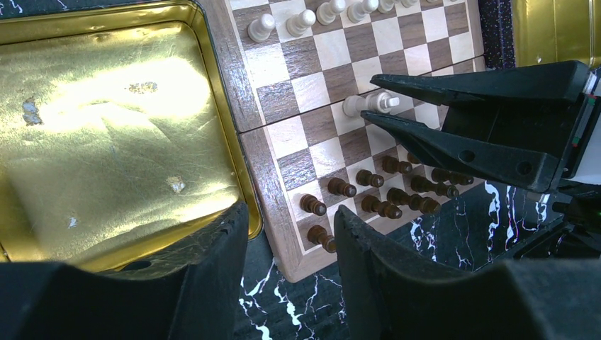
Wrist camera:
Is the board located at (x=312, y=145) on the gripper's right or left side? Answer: Right
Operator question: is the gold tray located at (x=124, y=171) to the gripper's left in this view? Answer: Yes
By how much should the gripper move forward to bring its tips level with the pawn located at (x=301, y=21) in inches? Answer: 5.9 in
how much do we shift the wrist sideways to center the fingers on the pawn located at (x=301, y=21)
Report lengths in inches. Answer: Right by 0.3 in
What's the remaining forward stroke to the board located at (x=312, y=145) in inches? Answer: 4.2 in
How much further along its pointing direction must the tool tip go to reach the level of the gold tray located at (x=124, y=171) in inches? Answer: 2.6 in
